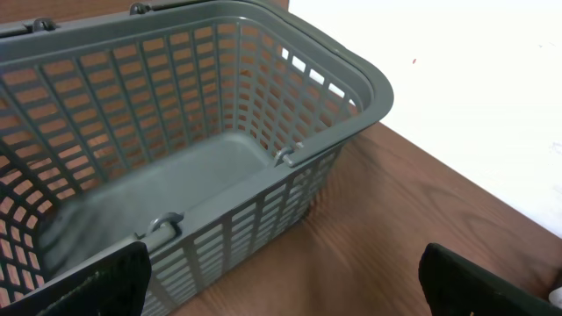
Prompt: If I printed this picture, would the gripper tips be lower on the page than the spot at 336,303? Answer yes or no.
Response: No.

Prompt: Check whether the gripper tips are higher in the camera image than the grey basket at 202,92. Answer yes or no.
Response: No.

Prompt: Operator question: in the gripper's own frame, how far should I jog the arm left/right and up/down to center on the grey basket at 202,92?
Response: Left by 13.2 centimetres, then down by 3.5 centimetres.

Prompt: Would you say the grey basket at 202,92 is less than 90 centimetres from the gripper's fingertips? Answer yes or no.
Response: Yes.

